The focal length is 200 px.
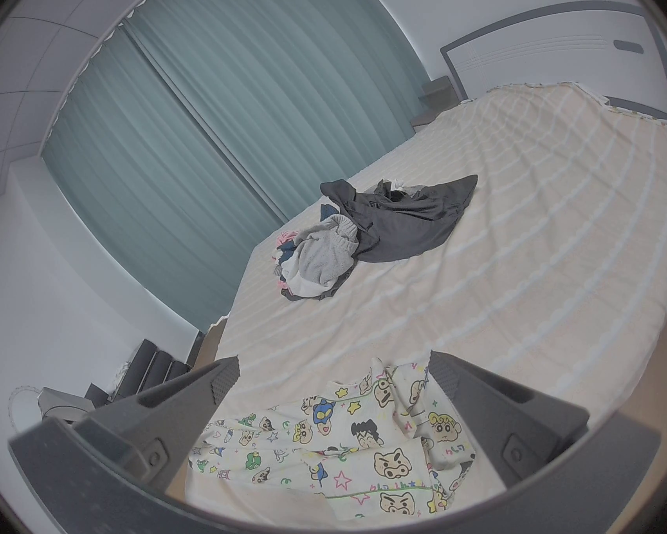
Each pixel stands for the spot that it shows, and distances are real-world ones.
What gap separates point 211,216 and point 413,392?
179.3 centimetres

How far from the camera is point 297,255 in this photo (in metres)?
0.587

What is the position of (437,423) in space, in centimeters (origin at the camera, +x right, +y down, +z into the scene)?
(13.7, 20.7, 21.4)

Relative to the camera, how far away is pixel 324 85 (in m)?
1.144

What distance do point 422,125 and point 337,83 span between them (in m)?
0.732

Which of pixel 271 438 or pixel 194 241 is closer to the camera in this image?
pixel 271 438

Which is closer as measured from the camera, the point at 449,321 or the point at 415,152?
the point at 449,321

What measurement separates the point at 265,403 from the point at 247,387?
10.3 cm

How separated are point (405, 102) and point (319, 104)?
2.372ft

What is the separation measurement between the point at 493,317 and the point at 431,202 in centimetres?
30.6

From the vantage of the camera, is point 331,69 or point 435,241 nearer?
point 435,241

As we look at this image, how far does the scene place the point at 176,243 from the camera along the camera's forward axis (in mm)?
1548

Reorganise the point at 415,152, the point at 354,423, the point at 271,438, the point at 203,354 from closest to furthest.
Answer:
the point at 354,423 < the point at 271,438 < the point at 415,152 < the point at 203,354

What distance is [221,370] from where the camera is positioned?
2.83 inches

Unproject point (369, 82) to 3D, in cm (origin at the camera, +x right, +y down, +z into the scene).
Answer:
(28.0, -138.5, 117.4)

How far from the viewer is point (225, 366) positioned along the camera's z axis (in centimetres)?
7.5

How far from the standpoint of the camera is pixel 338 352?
15.56 inches

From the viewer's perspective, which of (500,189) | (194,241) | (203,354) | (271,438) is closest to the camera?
(271,438)

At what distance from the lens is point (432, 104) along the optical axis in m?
1.315

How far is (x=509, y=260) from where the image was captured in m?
0.297

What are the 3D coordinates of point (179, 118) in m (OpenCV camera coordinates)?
(-1.148, -1.093, 1.049)

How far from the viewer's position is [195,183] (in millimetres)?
1336

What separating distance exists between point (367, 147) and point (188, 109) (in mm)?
1415
